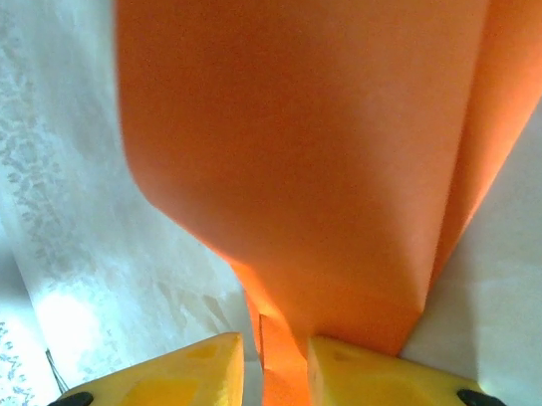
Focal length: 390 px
Of the surface at <58, 64> and the surface at <221, 33>, which is a longer way from the camera?
A) the surface at <221, 33>
B) the surface at <58, 64>
-> B
am i right that the surface at <150, 220> is further from camera than the surface at <398, 353>
A) No
B) Yes
-> B
I want to know how far the surface at <194, 17> is from the camera.
A) 16.2 centimetres
B) 32.8 centimetres
C) 66.4 centimetres
D) 8.0 centimetres
-> D
Of the surface at <263, 252> and the surface at <119, 343>, which is a longer way from the camera?
A) the surface at <263, 252>
B) the surface at <119, 343>
-> B
Estimate the true distance between the surface at <221, 33> and the surface at <119, 343>.
A) 22.3 centimetres
B) 35.8 centimetres
C) 13.9 centimetres
-> A
The surface at <150, 220> and the surface at <398, 353>: distance?
A) 4.9 centimetres
B) 21.1 centimetres
C) 10.1 centimetres
D) 2.3 centimetres
-> C
